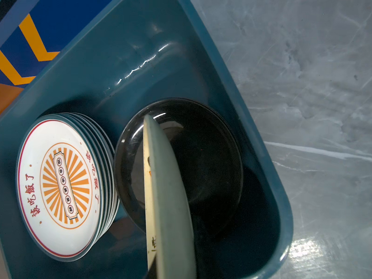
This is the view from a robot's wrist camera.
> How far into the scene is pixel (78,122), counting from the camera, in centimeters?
20.0 centimeters
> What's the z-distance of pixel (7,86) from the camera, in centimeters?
30.7 centimeters
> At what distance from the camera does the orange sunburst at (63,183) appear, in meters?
0.222 meters
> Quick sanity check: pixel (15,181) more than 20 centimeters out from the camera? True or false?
true
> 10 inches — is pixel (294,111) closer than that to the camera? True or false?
true
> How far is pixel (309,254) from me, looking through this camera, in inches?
6.5 inches
